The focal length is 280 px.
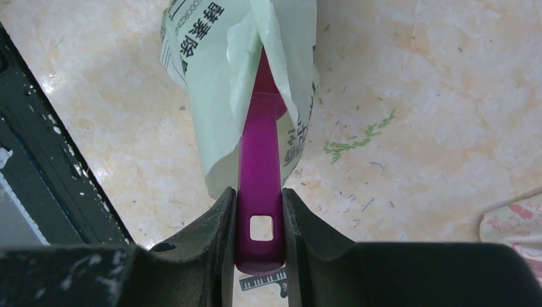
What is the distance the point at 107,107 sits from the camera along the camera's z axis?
1.206ft

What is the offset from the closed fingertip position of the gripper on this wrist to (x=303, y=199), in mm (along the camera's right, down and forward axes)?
(47, 38, 223)

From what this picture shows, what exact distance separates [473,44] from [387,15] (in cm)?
10.3

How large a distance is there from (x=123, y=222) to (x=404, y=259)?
44.6 centimetres

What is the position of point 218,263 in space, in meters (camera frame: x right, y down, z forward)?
(-0.015, 0.030, 0.076)

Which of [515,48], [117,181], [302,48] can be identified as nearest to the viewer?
[302,48]

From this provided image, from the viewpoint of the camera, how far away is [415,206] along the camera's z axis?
0.360 m

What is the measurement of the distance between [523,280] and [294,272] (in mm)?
64

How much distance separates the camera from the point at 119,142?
0.377 metres

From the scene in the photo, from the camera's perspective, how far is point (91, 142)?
0.381 metres

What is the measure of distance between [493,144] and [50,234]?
62.2 centimetres

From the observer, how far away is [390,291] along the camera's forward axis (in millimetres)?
31

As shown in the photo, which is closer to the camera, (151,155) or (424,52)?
(424,52)

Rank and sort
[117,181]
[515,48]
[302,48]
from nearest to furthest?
[302,48] < [515,48] < [117,181]

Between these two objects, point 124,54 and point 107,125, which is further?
point 107,125

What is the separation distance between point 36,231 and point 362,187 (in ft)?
1.581

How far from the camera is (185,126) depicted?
36.4cm

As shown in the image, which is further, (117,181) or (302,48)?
(117,181)

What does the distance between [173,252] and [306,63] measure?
12.6 cm

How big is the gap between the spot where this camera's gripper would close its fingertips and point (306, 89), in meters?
0.064

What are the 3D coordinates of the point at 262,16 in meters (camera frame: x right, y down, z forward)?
(-0.004, -0.068, 0.135)

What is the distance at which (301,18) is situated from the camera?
15.4 cm

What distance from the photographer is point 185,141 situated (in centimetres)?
36.8

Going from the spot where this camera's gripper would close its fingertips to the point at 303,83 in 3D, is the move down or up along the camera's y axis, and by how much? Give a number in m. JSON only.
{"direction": "up", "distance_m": 0.061}

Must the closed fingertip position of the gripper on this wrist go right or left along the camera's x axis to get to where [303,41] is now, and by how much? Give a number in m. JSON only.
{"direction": "right", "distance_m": 0.022}

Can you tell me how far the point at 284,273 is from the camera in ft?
1.272

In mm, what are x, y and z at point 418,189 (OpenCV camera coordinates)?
(190, 44, 355)
